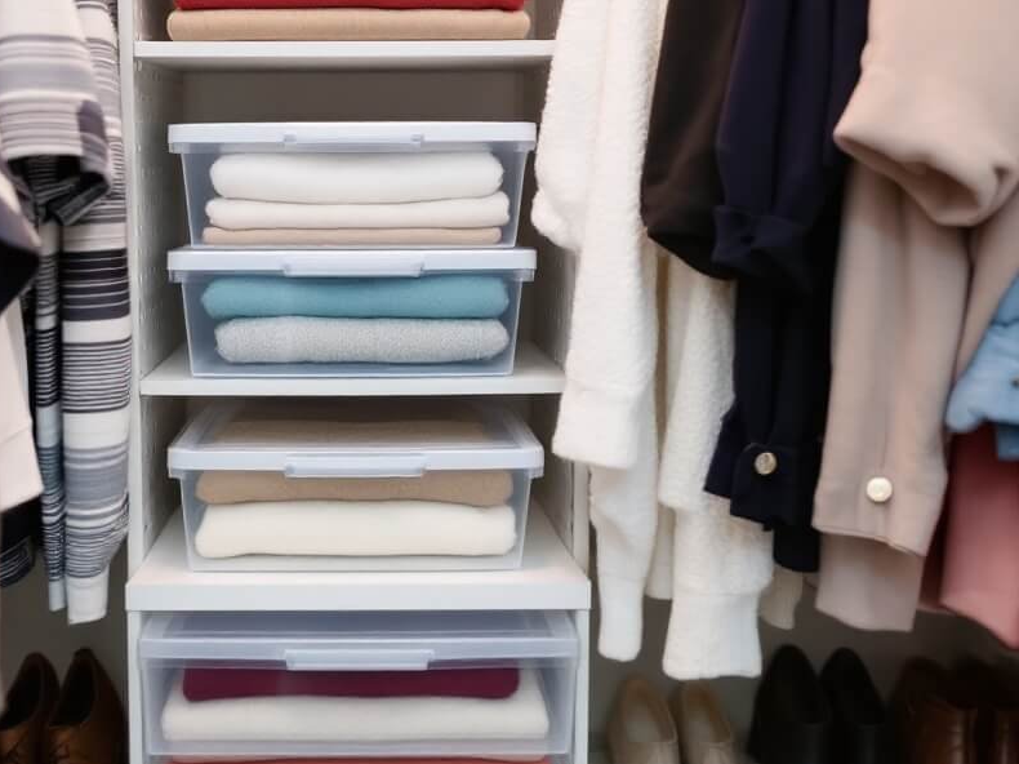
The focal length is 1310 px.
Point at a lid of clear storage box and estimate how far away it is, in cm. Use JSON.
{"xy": [360, 638], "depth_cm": 109.1}
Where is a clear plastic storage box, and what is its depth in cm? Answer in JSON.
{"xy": [354, 485], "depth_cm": 110.7}
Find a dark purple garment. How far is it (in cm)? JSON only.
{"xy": [796, 112], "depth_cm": 87.1}
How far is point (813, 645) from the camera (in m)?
1.36
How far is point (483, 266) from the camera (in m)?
1.07
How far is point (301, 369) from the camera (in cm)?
109.6
